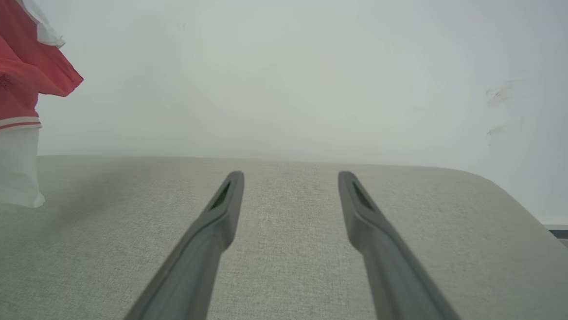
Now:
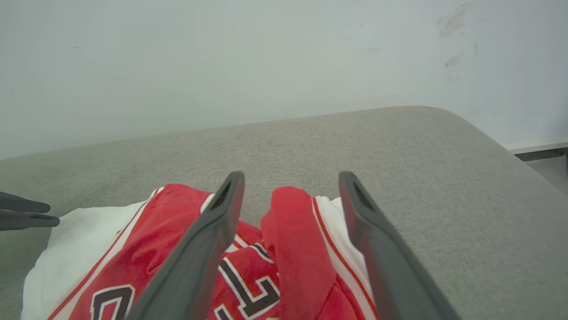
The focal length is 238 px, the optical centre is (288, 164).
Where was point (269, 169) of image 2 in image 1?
[315, 214]
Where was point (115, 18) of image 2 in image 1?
[190, 50]
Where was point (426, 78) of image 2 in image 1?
[467, 142]
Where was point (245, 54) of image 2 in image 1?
[299, 97]
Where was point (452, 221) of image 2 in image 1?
[496, 303]
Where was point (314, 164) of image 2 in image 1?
hidden
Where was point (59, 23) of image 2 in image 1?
[141, 45]
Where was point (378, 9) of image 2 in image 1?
[430, 74]
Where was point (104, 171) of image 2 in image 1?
[160, 187]
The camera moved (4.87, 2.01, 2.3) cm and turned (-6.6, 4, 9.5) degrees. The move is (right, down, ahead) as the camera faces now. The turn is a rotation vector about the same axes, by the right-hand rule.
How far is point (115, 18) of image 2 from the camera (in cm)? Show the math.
Same point in image 1: (190, 50)
Lens distortion: too large to triangulate
Depth by eye ~ 47.1 cm
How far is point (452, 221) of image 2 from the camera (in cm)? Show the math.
Same point in image 1: (496, 303)
Lens distortion: too large to triangulate
Depth by eye ~ 23.6 cm
